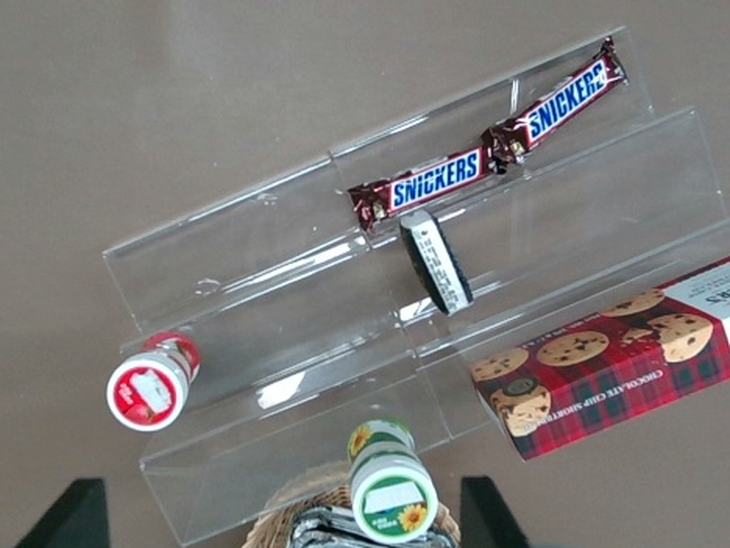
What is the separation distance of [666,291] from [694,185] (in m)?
0.191

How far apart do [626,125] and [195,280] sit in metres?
0.417

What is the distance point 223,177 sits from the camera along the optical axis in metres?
0.555

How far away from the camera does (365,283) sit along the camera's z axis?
1.910 ft

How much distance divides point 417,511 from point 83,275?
382 millimetres

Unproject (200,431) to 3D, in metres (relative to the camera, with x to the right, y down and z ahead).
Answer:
(-0.143, 0.137, 0.531)

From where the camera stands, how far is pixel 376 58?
55.3 cm

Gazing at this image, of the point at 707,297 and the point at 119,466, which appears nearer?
the point at 707,297

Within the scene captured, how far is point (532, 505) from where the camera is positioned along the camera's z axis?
632mm

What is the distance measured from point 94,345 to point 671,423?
1.842ft

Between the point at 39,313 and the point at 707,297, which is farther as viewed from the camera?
the point at 39,313

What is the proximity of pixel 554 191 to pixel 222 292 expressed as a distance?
1.049 feet

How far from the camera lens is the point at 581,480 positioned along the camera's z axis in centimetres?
62.8

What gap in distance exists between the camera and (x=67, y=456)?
1.929 feet

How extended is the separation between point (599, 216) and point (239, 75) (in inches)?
13.92

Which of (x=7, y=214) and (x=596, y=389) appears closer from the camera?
(x=596, y=389)

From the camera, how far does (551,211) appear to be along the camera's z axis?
0.584m

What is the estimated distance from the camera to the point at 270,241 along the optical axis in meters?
0.567

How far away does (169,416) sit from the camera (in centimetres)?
40.8

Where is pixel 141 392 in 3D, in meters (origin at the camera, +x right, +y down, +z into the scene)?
(-0.147, 0.078, 0.400)

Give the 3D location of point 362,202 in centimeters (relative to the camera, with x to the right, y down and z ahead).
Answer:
(-0.2, -5.8, 50.5)
